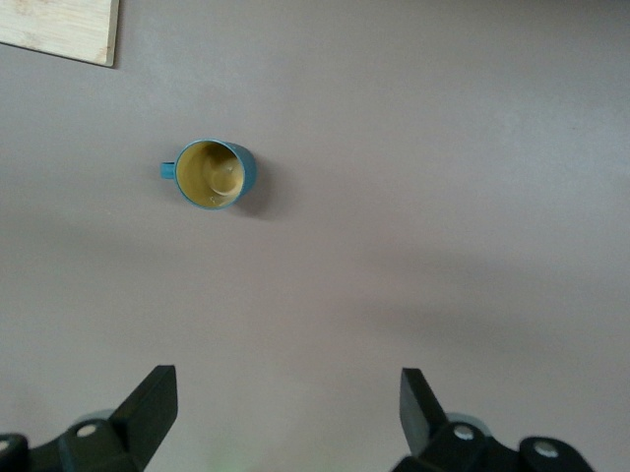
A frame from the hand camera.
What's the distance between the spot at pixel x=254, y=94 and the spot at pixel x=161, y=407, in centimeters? 45.1cm
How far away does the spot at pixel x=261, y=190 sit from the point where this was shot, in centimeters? 53.7cm
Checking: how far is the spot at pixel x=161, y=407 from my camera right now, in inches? 5.4in
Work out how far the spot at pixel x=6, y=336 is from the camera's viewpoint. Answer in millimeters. 598mm
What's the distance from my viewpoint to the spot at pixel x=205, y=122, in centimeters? 51.8cm
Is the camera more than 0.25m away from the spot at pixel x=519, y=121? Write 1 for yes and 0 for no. 1
